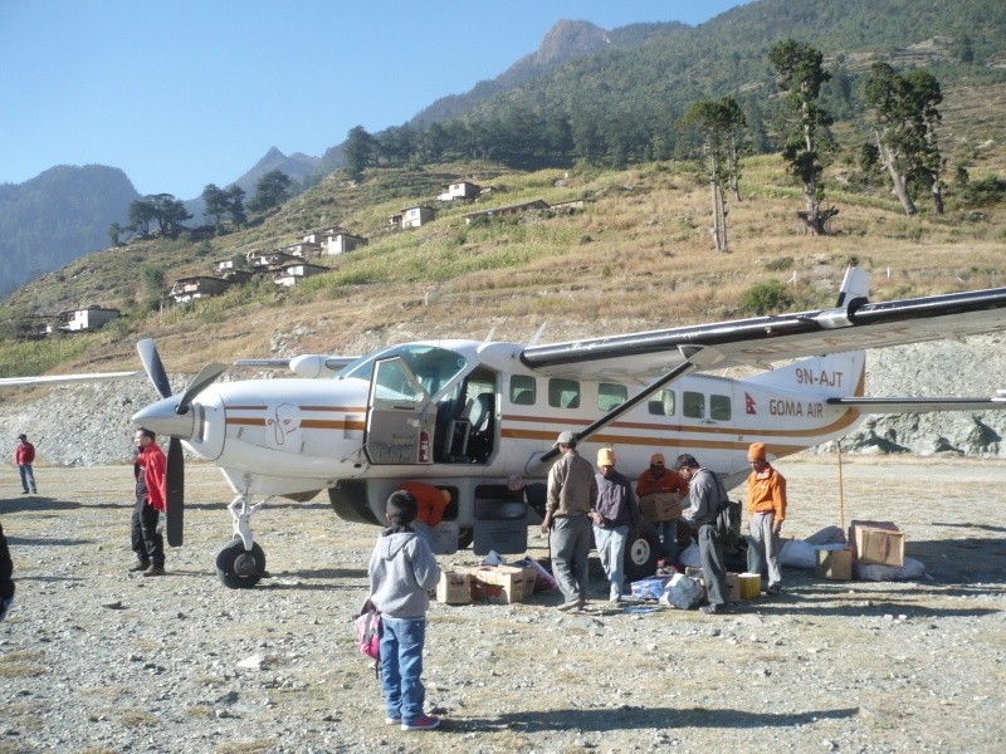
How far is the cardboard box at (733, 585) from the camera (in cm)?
982.8
